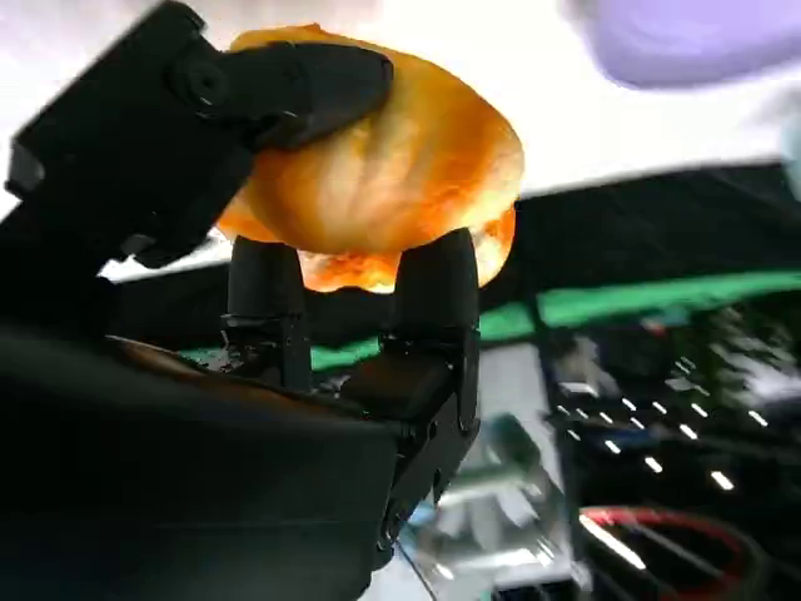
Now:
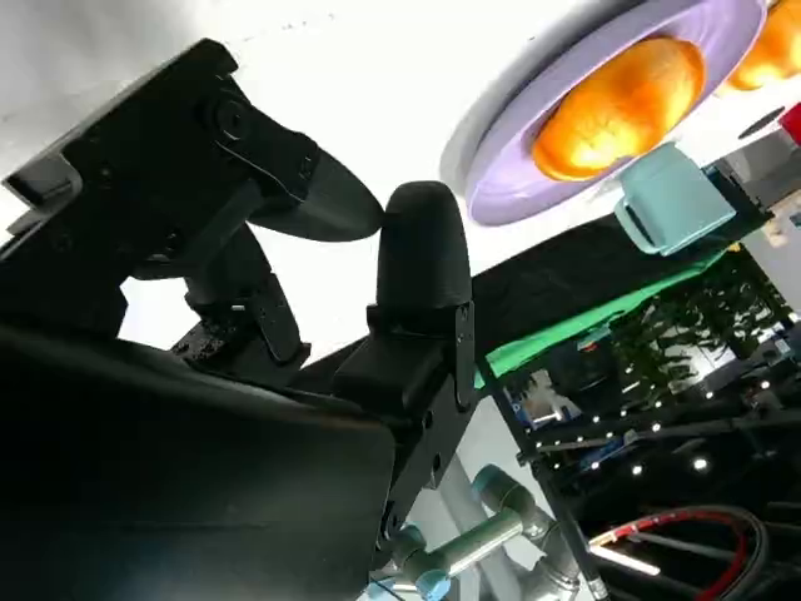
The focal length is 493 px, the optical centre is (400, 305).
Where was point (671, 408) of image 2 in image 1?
[710, 417]
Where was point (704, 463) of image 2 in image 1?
[724, 480]
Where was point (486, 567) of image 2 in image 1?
[474, 509]
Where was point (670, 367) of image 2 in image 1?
[726, 376]
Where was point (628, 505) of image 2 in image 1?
[634, 494]
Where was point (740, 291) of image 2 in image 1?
out of view
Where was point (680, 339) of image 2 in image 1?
[750, 352]
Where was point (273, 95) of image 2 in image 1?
out of view
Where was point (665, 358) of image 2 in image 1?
[724, 365]
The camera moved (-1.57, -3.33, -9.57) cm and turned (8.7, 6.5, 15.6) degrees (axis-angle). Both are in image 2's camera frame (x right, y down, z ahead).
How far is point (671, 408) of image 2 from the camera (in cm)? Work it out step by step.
Match in image 1: (710, 417)
Lens distortion: small
Without the rotation = (710, 417) rotated by (-8.7, -6.5, -15.6) degrees = (673, 409)
Disparity in x = 673 - 671 = 2 px, too small to triangulate
Estimated depth ~ 442.8 cm
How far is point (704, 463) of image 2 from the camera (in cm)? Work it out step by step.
Match in image 1: (724, 480)
Lens distortion: small
Without the rotation = (724, 480) rotated by (-8.7, -6.5, -15.6) degrees = (707, 465)
Disparity in x = 707 - 704 = 3 px, too small to triangulate
Estimated depth ~ 429.8 cm
